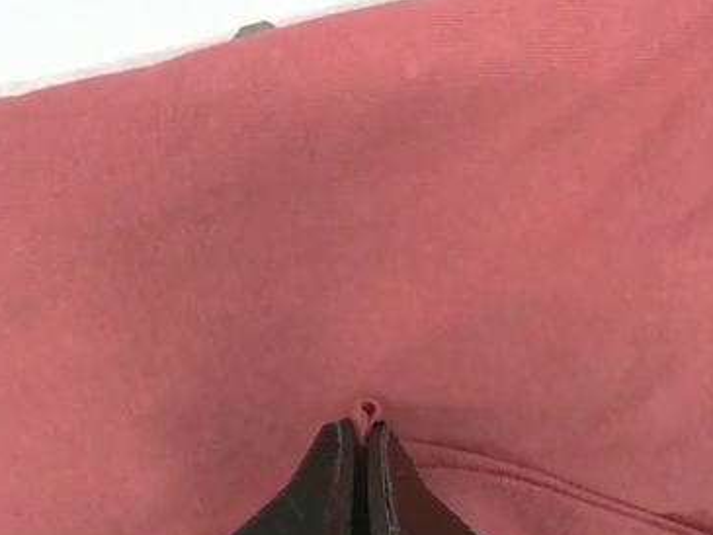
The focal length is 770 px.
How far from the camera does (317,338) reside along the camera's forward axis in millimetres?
153

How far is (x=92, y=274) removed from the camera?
153mm

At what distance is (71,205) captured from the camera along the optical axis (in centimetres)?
15.0

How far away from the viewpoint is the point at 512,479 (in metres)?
0.15

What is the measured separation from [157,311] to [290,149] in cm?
4.1

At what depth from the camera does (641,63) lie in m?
0.14

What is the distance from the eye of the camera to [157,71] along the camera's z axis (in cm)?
14.8

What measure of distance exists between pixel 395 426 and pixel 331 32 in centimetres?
7.7

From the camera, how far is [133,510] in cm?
15.8

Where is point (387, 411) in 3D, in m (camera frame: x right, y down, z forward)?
(0.006, 0.029, 0.155)

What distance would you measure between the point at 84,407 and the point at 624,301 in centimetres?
11.1

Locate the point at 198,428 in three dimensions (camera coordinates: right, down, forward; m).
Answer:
(-0.033, 0.033, 0.156)

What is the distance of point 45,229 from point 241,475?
63 millimetres

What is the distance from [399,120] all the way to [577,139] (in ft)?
0.11

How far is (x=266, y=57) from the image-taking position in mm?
146

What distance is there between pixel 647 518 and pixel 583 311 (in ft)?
0.15

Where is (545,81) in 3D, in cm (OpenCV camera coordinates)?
(3.4, -3.4, 14.3)

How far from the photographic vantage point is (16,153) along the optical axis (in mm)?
150
